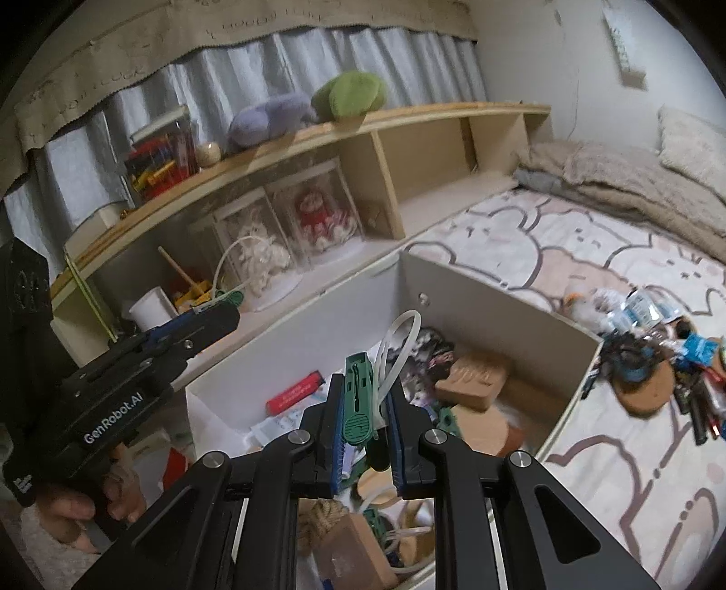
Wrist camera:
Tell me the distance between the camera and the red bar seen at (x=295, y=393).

12.9 inches

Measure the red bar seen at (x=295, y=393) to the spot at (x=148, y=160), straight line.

16.1 inches

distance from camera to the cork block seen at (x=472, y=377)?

10.6 inches

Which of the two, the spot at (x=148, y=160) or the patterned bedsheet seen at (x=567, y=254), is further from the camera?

the patterned bedsheet seen at (x=567, y=254)

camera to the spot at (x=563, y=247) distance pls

19.3 inches

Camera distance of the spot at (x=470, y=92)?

35.6 inches

